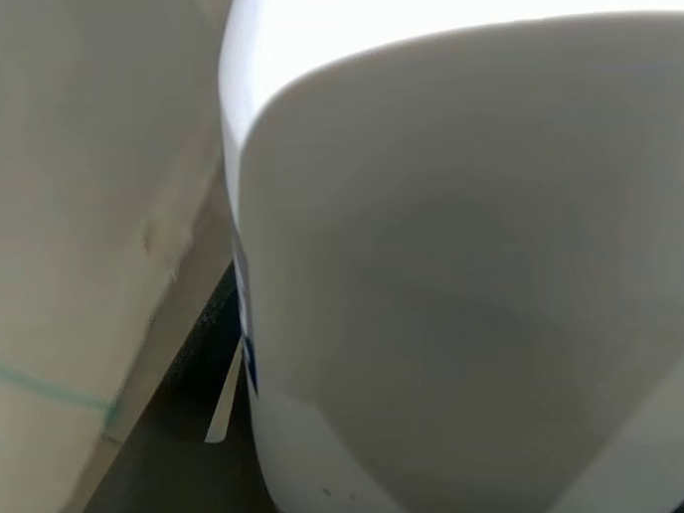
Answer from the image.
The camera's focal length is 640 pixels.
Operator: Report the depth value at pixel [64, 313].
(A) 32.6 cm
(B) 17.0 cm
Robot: (A) 32.6 cm
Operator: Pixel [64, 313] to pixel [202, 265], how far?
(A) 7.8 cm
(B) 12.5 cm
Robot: (A) 7.8 cm
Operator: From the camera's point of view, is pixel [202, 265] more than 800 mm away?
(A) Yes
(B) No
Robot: (B) No
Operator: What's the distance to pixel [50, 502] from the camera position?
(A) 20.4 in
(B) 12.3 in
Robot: (B) 12.3 in
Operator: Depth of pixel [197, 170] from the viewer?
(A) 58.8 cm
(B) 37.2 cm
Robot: (B) 37.2 cm
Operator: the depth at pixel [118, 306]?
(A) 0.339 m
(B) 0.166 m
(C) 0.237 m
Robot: (A) 0.339 m
